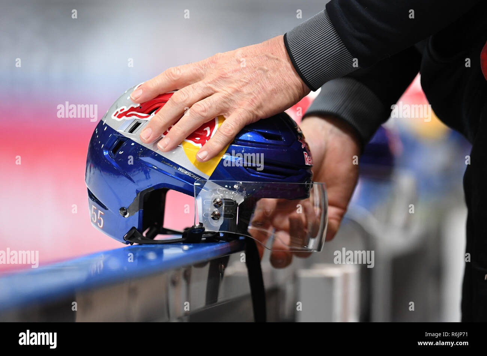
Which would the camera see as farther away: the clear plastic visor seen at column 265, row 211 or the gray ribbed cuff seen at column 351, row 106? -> the gray ribbed cuff
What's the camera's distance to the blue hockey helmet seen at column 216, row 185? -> roughly 535 mm
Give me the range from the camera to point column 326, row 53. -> roughly 511 mm
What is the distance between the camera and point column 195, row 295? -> roughly 452 mm
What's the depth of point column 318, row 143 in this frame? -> roughly 695 mm
